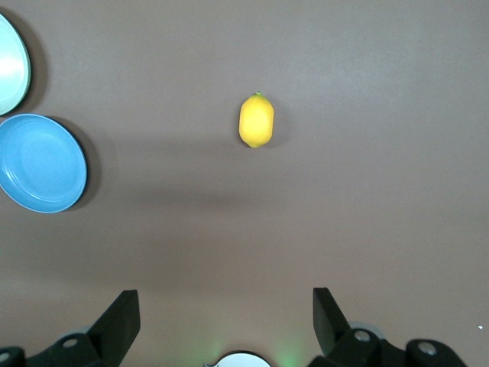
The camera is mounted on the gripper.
The physical length of the small oval yellow dimpled lemon at pixel (257, 110) comes to roughly 9.0 centimeters.
The small oval yellow dimpled lemon at pixel (257, 110) is approximately 5.3 centimeters in width.
